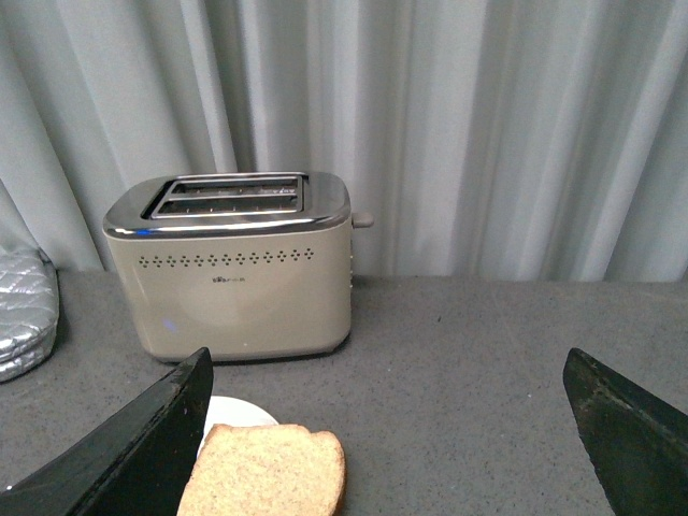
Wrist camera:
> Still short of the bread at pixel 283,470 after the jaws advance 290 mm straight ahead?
No
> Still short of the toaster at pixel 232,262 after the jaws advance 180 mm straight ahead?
Yes
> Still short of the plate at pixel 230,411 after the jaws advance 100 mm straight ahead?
Yes
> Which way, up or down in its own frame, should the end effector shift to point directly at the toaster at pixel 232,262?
Shift down.
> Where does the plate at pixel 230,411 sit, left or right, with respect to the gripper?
It's left for the plate at pixel 230,411.
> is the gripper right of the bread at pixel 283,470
Yes
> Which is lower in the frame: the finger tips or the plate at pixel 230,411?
The plate at pixel 230,411 is lower in the frame.
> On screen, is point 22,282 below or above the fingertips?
Point 22,282 appears above the fingertips in the image.
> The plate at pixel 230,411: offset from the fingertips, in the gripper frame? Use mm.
Go 124 mm left, 274 mm down and 221 mm forward.
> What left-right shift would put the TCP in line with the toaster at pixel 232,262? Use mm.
Maybe 119 mm left.
